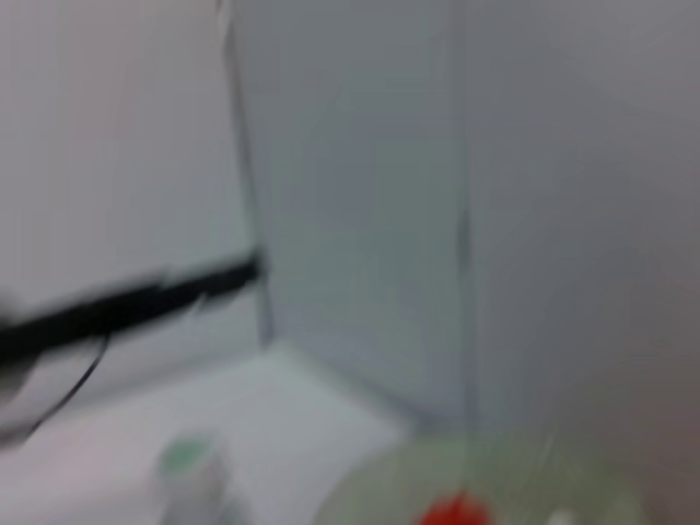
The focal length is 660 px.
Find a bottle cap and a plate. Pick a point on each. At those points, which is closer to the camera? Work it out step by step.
Bottle cap: pixel (185, 453), depth ≈ 31.3 cm
Plate: pixel (525, 481), depth ≈ 52.2 cm
Comparison: 31.3 < 52.2
Closer to the camera: bottle cap
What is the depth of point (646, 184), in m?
0.42
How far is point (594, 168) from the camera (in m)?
0.45
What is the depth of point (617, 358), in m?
0.47
